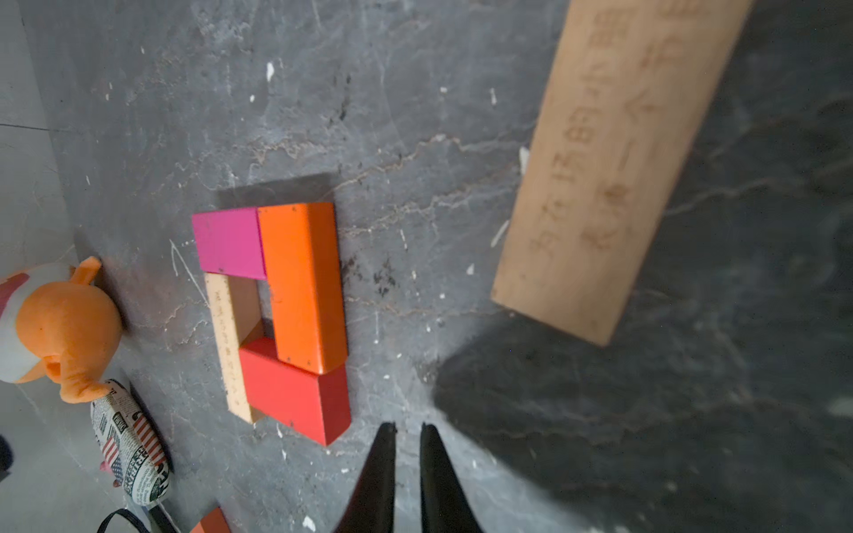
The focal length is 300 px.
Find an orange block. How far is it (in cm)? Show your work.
Location: (297, 228)
Edges: (295, 204), (315, 373)
Span in pixels = sqrt((315 - 295)^2 + (373 - 204)^2) = 170 px
Actual span ≈ 6.0 cm
Distance = focal length * actual span / span in pixels = 300 * 6.0 / 170 = 10.6 cm
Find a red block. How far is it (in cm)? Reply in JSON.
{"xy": [303, 398], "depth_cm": 12.3}
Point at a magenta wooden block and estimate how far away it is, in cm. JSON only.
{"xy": [226, 230], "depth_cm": 13.3}
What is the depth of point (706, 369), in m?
0.063
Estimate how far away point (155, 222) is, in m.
0.221
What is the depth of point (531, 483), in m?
0.090
